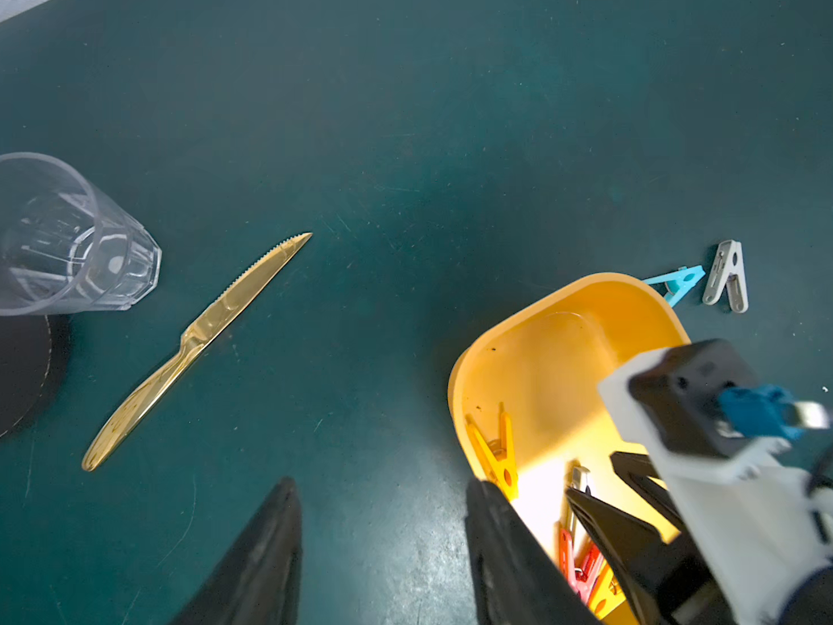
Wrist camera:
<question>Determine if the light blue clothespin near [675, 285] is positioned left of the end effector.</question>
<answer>no</answer>
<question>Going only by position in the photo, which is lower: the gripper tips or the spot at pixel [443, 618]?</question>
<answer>the spot at pixel [443, 618]</answer>
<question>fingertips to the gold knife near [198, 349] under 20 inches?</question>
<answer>yes</answer>
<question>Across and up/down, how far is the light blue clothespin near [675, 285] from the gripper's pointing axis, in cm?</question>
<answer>right 23.7 centimetres and down 5.2 centimetres</answer>
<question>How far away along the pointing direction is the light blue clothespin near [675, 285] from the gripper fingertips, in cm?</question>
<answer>22.2 centimetres</answer>
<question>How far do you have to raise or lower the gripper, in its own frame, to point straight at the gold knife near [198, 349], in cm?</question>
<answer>down 7.7 centimetres</answer>
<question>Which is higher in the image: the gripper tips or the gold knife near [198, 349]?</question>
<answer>the gold knife near [198, 349]</answer>
